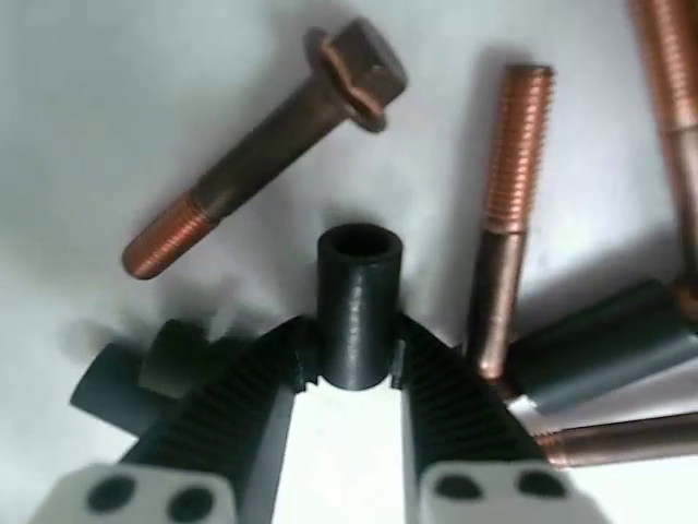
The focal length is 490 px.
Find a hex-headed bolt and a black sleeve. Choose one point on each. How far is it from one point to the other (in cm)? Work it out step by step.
Hex-headed bolt: pixel (267, 147), depth ~ 9.9 cm
Black sleeve: pixel (360, 300), depth ~ 10.6 cm
Offset in the image plane ~ 3.6 cm
Depth offset = 10.6 - 9.9 = 0.7 cm
Total distance = sqrt(offset in the image plane**2 + depth offset**2) = sqrt(3.6**2 + 0.7**2) = 3.7 cm
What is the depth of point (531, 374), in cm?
11.5
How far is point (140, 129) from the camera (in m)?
0.106
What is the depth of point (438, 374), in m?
0.104
